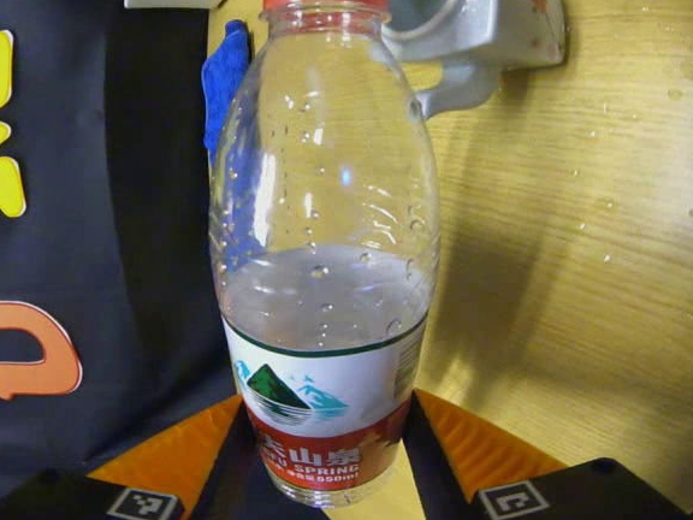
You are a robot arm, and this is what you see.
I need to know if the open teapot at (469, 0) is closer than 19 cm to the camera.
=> Yes.
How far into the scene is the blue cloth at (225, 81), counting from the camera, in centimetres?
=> 39.6
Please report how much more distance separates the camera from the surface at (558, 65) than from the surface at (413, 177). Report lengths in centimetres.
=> 4.5
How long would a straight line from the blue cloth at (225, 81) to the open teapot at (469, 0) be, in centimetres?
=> 38.1
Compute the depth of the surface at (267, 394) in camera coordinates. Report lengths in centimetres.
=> 10.4
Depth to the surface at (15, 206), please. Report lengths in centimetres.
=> 44.9
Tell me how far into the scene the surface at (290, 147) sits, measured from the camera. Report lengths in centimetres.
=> 8.3
